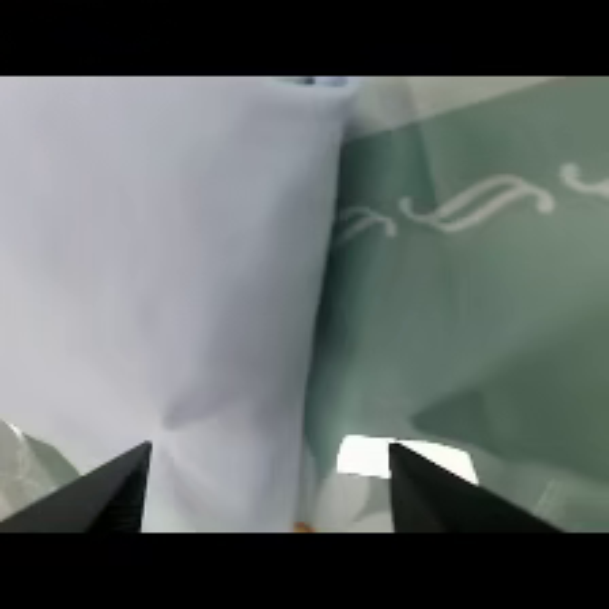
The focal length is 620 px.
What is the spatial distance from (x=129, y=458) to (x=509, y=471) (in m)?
0.104

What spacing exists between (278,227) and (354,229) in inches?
0.89

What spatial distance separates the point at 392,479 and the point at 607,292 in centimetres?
8.6

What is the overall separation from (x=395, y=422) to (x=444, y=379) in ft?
0.079

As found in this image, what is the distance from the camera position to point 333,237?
0.548ft

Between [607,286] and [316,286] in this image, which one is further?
[316,286]

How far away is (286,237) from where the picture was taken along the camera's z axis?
17.3 cm

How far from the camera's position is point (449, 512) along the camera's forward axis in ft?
0.491

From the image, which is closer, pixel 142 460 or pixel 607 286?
pixel 607 286

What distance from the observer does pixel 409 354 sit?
0.553 feet

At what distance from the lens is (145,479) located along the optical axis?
0.188 metres

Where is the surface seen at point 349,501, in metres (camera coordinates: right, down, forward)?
(0.029, 0.055, 0.211)

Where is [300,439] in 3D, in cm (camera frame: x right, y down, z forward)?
(1.2, 3.4, 21.2)

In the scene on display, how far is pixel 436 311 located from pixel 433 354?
0.013 meters

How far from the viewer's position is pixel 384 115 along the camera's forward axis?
5.62 inches

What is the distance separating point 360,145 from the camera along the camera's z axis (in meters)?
0.150

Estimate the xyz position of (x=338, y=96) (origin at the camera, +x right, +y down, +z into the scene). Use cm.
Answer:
(1.7, -5.7, 14.7)

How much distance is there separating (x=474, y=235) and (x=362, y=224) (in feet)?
0.095

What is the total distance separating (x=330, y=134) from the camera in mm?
152

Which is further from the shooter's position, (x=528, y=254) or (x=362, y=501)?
(x=362, y=501)

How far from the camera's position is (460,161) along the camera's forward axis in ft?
0.449
